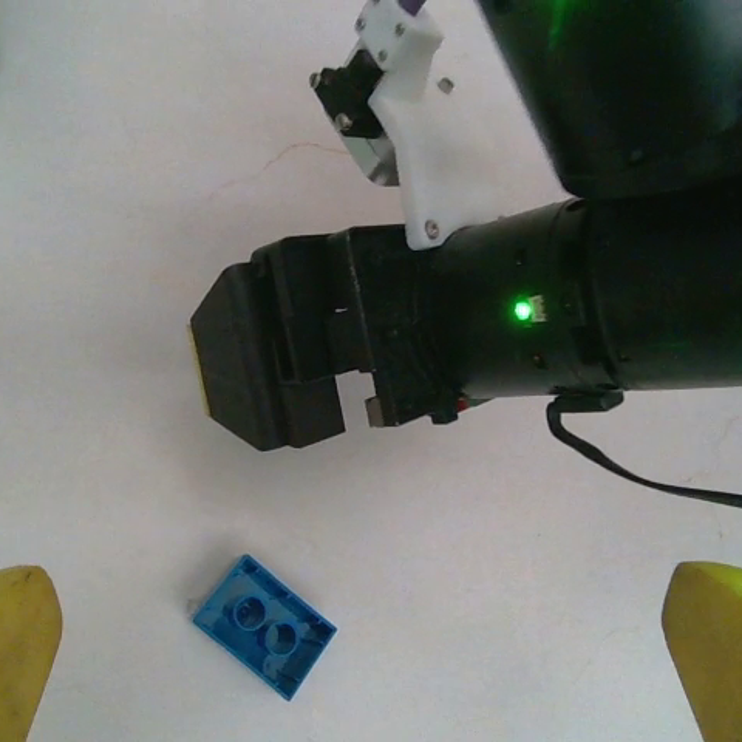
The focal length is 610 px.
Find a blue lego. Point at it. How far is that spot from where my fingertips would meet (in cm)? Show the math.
Where the fingertips would meet: at (360, 596), depth: about 9.4 cm
Blue lego: at (254, 617), depth: about 23.4 cm
Forward = object depth - fingertip depth = 23.4 - 9.4 = 14.0 cm
Right of the fingertips: about -3.9 cm
Down from the fingertips: about 6.1 cm
Distance = sqrt(forward^2 + right^2 + down^2) = sqrt(14.0^2 + (-3.9)^2 + 6.1^2) = 15.8 cm
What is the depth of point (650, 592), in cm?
32.0
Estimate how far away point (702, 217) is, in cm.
12.5
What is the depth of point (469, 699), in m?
0.27
